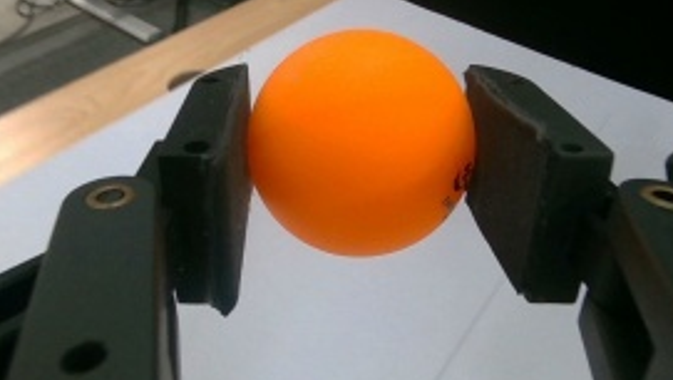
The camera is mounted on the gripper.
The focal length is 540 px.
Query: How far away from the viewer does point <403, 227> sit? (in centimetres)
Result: 10.4 centimetres
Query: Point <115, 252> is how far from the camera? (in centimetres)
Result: 6.5 centimetres
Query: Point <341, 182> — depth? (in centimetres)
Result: 9.8 centimetres
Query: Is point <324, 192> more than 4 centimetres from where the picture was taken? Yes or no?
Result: Yes
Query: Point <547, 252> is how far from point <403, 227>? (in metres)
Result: 0.027 metres
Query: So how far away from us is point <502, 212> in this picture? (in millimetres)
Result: 97 millimetres
